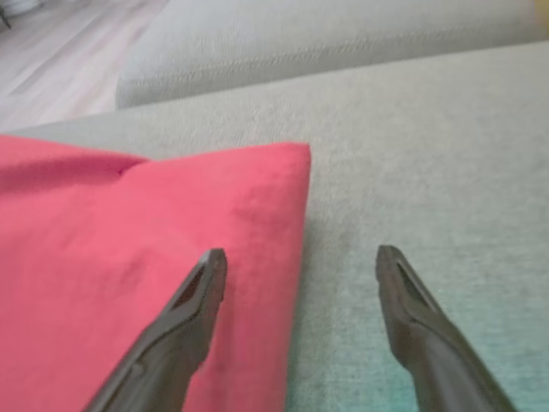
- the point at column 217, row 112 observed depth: 26.9 cm
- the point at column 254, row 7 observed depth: 49.2 cm
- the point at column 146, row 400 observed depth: 6.4 cm
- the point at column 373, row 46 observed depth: 41.8 cm
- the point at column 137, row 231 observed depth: 13.6 cm
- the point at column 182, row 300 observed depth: 9.0 cm
